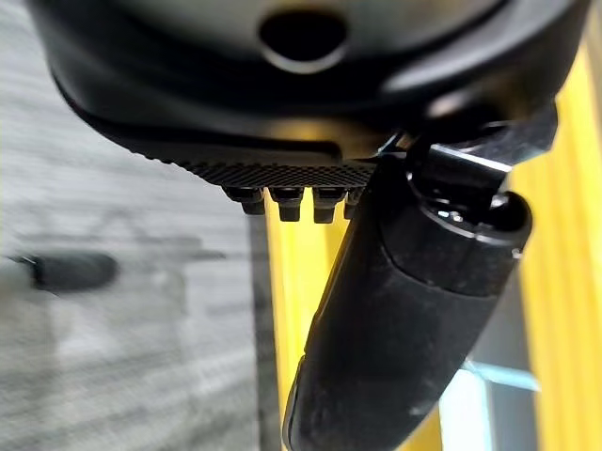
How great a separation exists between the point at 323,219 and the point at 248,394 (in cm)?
63.0

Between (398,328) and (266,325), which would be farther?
(266,325)

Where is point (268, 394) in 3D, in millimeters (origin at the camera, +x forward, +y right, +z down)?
(671, -109, 375)

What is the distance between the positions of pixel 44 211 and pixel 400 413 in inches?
24.76

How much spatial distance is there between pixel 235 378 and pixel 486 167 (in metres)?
0.694

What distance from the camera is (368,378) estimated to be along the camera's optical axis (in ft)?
0.227

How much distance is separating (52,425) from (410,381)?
25.87 inches

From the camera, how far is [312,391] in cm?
7.7

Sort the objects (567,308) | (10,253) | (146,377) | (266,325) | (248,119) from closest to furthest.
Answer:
(248,119), (567,308), (10,253), (146,377), (266,325)

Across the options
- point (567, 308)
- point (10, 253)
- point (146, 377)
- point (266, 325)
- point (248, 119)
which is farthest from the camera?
point (266, 325)

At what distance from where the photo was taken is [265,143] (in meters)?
0.057

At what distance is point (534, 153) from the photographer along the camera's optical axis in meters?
0.054

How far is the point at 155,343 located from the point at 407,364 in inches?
23.99

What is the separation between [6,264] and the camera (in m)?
0.438

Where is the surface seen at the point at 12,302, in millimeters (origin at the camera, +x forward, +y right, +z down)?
(438, -473, 105)

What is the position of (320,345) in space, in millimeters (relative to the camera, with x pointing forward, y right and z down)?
(75, 1, 29)

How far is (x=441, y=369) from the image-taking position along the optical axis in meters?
0.065

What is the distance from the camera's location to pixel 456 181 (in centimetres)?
5.4

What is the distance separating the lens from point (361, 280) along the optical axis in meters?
0.063

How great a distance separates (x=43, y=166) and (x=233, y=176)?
60.3 centimetres

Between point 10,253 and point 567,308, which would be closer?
point 567,308

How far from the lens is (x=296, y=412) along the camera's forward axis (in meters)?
0.083

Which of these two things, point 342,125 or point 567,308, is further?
point 567,308
